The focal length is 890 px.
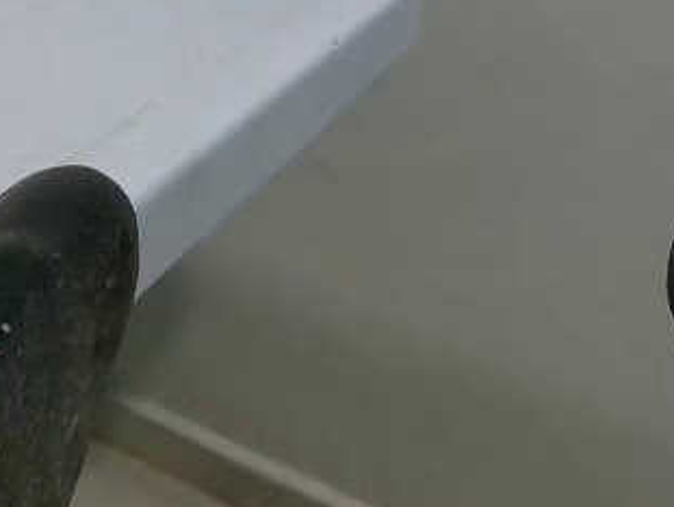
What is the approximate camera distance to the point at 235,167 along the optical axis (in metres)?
0.350

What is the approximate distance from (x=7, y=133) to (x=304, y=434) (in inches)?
24.74

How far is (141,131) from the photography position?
32.5 centimetres

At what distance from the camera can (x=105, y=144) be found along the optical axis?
0.315 meters

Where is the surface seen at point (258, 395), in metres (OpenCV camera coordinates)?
(-0.076, 0.138, 0.892)

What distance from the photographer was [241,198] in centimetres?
36.4

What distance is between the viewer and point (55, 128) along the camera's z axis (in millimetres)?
319

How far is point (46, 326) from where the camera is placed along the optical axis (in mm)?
76

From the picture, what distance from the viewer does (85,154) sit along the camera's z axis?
1.007 feet

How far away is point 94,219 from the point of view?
0.299 ft

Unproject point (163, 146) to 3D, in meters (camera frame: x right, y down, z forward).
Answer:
(-0.063, -0.040, 0.319)

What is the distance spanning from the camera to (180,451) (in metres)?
0.961

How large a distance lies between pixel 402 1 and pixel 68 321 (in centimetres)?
42.2

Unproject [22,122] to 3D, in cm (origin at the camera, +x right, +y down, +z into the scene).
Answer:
(-11.5, -4.9, 31.9)
